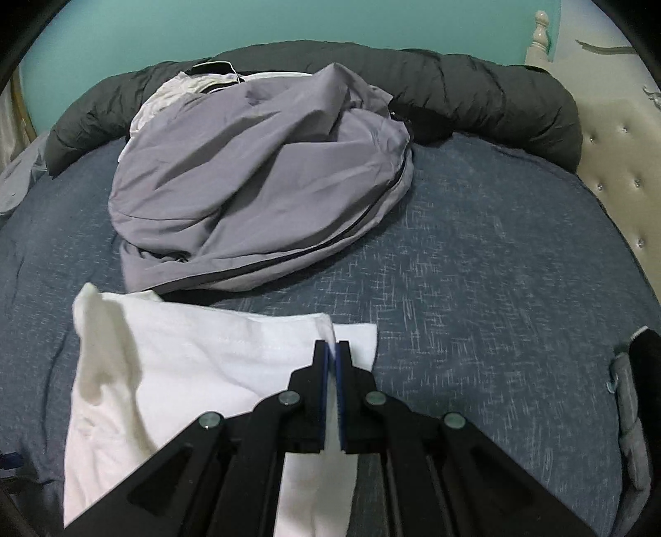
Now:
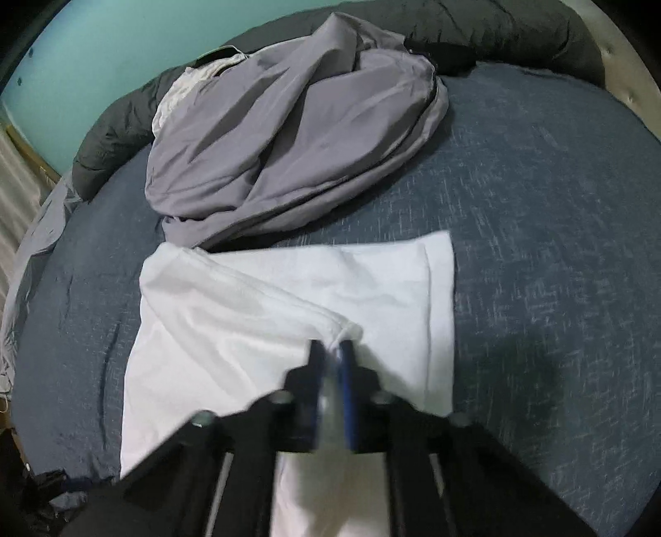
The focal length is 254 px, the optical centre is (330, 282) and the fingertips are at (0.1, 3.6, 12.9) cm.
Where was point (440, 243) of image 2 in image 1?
[367, 333]
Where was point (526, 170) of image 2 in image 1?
[465, 262]
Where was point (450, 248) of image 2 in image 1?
[373, 338]
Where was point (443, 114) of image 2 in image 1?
[402, 196]
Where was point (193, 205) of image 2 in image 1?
[152, 239]
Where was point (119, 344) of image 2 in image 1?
[65, 355]
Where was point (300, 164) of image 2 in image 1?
[256, 224]
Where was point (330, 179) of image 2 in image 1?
[280, 249]
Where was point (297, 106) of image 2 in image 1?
[268, 162]
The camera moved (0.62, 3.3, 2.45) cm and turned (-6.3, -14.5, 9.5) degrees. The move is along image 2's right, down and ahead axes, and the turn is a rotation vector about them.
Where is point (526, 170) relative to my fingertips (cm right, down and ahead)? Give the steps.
Match in image 1: (465, 262)
Lens distortion: too large to triangulate
Depth by eye ≈ 16.2 cm
Right of the camera ≈ 17.9 cm
Down from the camera ≈ -10.2 cm
Offset = (right, down, depth) − fingertips = (17.9, -10.2, 16.2) − (0.1, 3.6, 12.9) = (17.8, -13.8, 3.3) cm
Between the fingers? no
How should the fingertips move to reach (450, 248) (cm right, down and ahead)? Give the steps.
Match in image 1: (373, 338)
Lens distortion: too large to triangulate
Depth by eye ≈ 14.2 cm
Right of the camera ≈ 7.4 cm
Down from the camera ≈ -2.1 cm
Offset = (right, down, depth) − fingertips = (7.4, -2.1, 14.2) − (0.1, 3.6, 12.9) = (7.3, -5.7, 1.3) cm
Between the fingers? no
